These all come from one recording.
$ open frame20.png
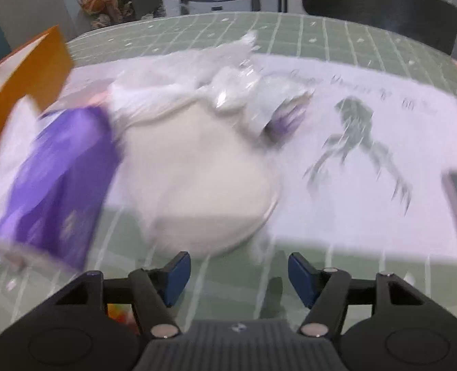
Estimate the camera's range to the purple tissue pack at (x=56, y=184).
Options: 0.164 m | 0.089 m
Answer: 0.164 m
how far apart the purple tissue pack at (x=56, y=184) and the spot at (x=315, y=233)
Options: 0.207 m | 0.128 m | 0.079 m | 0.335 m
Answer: 0.207 m
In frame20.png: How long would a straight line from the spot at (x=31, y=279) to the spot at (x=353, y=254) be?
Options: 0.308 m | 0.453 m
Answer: 0.308 m
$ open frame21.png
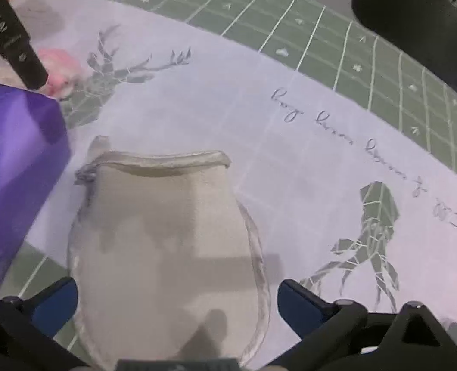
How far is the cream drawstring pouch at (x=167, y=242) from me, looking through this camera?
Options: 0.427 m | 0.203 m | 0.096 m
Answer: 0.203 m
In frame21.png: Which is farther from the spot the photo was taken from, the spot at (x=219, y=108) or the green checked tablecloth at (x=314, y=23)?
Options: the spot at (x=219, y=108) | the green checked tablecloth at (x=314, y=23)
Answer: the green checked tablecloth at (x=314, y=23)
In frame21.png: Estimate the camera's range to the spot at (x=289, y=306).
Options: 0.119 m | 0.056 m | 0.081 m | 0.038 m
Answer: 0.119 m
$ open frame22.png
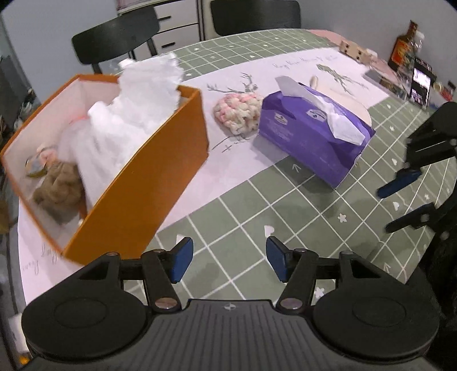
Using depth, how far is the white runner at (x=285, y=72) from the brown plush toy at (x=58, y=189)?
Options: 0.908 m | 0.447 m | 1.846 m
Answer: 0.447 m
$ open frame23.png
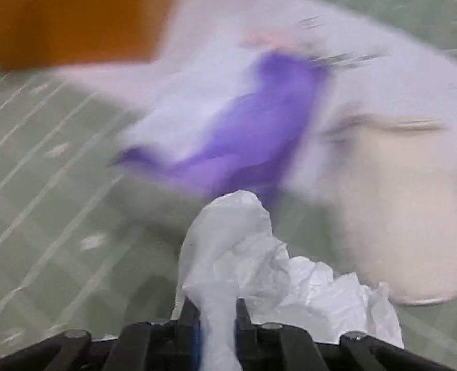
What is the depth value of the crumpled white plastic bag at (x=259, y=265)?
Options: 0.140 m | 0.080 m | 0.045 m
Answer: 0.140 m
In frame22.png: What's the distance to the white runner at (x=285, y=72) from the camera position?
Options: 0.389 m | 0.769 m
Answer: 0.389 m
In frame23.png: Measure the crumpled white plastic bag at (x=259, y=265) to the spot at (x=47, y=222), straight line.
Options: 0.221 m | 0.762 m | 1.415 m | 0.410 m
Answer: 0.221 m
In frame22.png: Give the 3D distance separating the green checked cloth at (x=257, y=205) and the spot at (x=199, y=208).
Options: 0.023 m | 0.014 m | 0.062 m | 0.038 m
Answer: 0.062 m
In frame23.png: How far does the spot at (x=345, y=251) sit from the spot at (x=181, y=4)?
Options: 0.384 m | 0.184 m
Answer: 0.384 m
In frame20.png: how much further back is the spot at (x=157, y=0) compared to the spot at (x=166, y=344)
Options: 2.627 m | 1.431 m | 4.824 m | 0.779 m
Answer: 2.627 m
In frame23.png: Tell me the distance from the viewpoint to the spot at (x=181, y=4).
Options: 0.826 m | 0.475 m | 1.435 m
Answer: 0.475 m
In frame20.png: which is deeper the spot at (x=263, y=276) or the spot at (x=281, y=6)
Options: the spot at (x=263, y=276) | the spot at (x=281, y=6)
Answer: the spot at (x=281, y=6)
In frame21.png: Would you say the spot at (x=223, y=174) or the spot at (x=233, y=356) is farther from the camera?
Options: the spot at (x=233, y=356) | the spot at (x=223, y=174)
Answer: the spot at (x=223, y=174)
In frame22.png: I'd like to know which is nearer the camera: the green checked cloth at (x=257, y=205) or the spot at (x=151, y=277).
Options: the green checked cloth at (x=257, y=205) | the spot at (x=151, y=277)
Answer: the spot at (x=151, y=277)
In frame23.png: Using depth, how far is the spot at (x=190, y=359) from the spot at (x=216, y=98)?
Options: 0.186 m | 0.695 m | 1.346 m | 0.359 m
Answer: 0.186 m
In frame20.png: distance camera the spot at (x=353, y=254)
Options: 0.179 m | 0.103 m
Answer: 0.179 m
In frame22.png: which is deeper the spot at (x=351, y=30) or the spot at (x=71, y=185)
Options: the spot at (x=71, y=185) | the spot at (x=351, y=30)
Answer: the spot at (x=351, y=30)
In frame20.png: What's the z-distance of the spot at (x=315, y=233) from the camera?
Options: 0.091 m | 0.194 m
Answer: 0.194 m
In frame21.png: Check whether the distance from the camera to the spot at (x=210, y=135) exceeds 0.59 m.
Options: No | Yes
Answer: No
